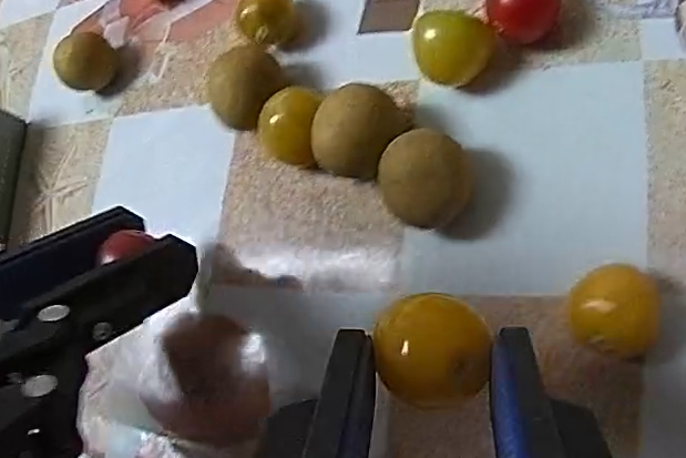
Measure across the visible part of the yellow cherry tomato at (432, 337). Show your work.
Physical size ≈ 2.0 cm
Endpoints: (432, 294), (432, 407)
Size in the image = 407 − 294 = 113 px
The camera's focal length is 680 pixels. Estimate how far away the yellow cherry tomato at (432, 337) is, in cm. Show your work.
Distance = focal length × physical size / size in the image = 680 × 2.0 / 113 = 12.0 cm
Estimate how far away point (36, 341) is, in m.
0.13
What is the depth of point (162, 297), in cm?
17.1
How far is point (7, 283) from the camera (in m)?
0.16
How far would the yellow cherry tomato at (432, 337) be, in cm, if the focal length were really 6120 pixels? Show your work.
Distance = focal length × physical size / size in the image = 6120 × 2.0 / 113 = 108.3 cm
